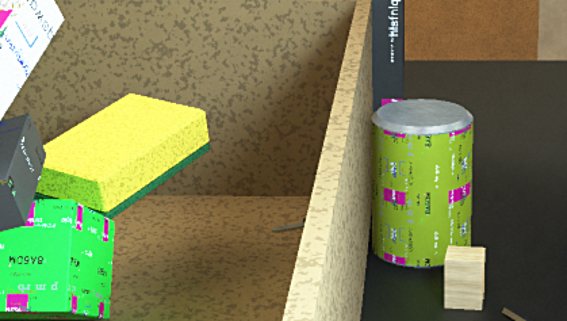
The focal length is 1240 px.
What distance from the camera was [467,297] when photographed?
0.84 metres

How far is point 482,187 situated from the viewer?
3.456 feet

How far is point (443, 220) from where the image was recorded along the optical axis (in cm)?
88.6

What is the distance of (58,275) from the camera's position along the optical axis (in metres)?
0.74

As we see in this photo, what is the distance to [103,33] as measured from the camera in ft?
3.31

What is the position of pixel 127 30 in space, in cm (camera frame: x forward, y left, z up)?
(100.7, 12.5, 10.5)

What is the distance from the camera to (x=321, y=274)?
50.2cm

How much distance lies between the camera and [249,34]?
1.00m

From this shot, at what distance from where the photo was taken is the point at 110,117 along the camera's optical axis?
91.5 centimetres

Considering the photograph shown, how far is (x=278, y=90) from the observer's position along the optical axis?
1010mm
